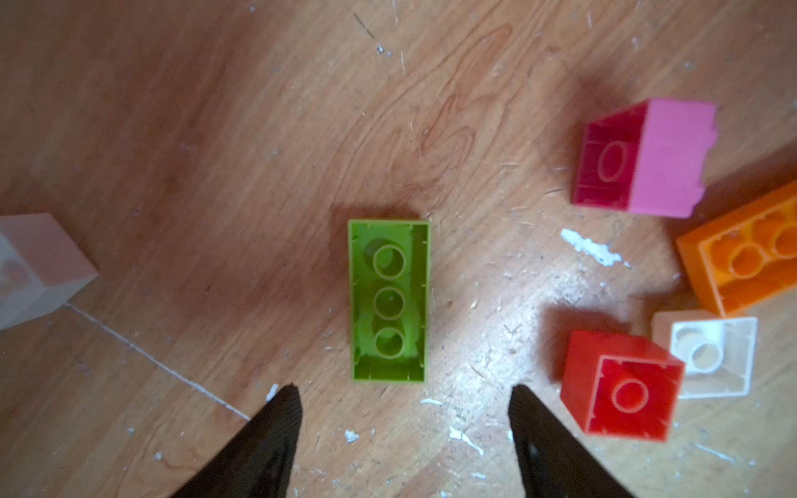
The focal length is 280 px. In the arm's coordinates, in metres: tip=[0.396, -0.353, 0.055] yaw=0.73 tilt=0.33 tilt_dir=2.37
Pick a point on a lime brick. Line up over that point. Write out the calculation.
Lime brick: pixel (389, 300)
Going straight down, the gripper lands at: (404, 360)
Offset right in the image ≈ -0.006 m
Offset up in the image ≈ 0.025 m
Image right, in the arm's axes = (cos(yaw), sin(yaw)) = (cos(0.73), sin(0.73)) = (0.745, 0.667)
Image up, in the arm's axes = (-sin(yaw), cos(yaw)) = (-0.667, 0.745)
Move = offset right × image right + offset up × image up = -0.006 × (0.745, 0.667) + 0.025 × (-0.667, 0.745) = (-0.021, 0.015) m
New position = tip + move = (0.396, -0.353) + (-0.021, 0.015) = (0.375, -0.338) m
Distance to move = √((-0.021)² + 0.015²) = 0.026 m
Already lined up (within 0.02 m)? 0.026 ≥ 0.02, so no
